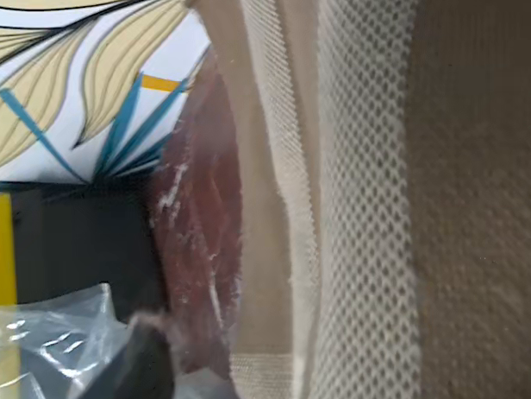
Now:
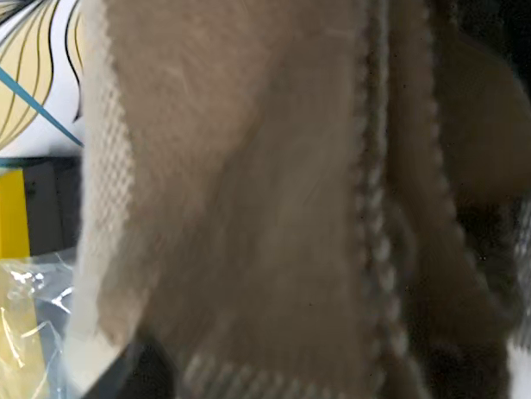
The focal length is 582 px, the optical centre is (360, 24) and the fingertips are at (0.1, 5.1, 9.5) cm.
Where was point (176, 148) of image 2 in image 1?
[491, 370]
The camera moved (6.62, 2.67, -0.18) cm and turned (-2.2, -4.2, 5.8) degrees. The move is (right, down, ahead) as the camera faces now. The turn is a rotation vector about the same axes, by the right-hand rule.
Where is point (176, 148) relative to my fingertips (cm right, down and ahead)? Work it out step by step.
Match in image 1: (491, 370)
Lens distortion: small
With the camera's turn undone = (491, 370) rotated by (2.2, 4.2, -5.8) degrees = (567, 330)
Parallax in x = 567 − 176 = 391 px
Pixels from centre = 567 − 360 = 207 px
Depth = (focal length × move right − pixels from centre × move ahead) / parallax = (582 × 6.62 − 207 × (-0.18)) / 391 = (3852.84 − (-37.26)) / 391 = 3890.1 / 391 = 9.9 cm
Right of the camera = (x − centre x) × depth / focal length = (176 − 360) × 9.9 / 582 = -3.1 cm
Down from the camera = (y − centre y) × depth / focal length = (148 − 24) × 9.9 / 582 = 2.1 cm
From the fingertips = (right, down, depth) − fingertips = (-3.1, 2.1, 9.9) − (0.1, 5.1, 9.5) = (-3.2, -3.0, 0.4) cm
Is that point where the fingertips would close? no
